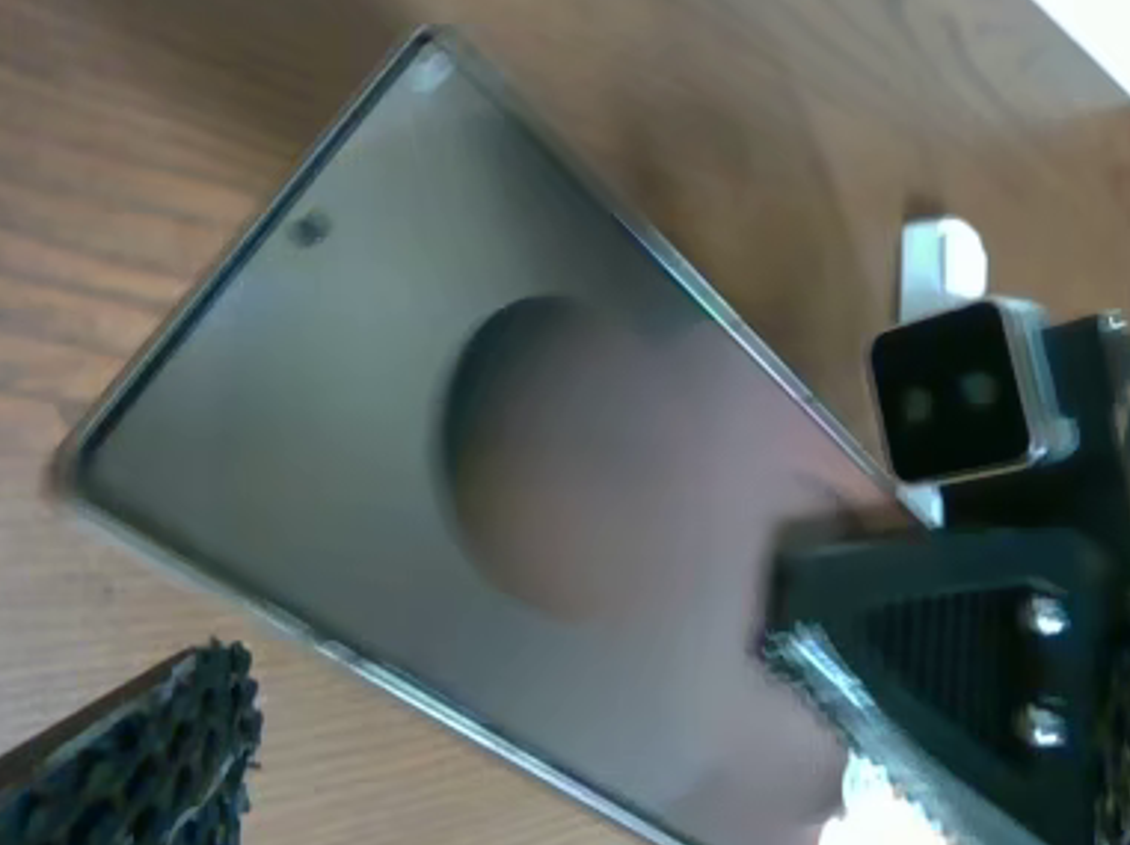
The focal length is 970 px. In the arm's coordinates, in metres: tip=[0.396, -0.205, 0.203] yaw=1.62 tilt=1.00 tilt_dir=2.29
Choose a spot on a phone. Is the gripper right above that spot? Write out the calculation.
Phone: pixel (452, 431)
Where the gripper would land: (461, 657)
Gap right in the picture ≈ 0.000 m
Gap up in the picture ≈ 0.028 m
Picture right, in the arm's axes = (cos(yaw), sin(yaw)) = (cos(1.62), sin(1.62)) = (-0.049, 0.999)
Picture up, in the arm's axes = (-sin(yaw), cos(yaw)) = (-0.999, -0.049)
Move = gap right × picture right + gap up × picture up = 0.000 × (-0.049, 0.999) + 0.028 × (-0.999, -0.049) = (-0.028, -0.001) m
Target = tip + move = (0.396, -0.205) + (-0.028, -0.001) = (0.368, -0.206) m
Distance to move = √((-0.028)² + (-0.001)²) = 0.028 m
Lined up (within 0.02 m)? 0.028 ≥ 0.02, so no
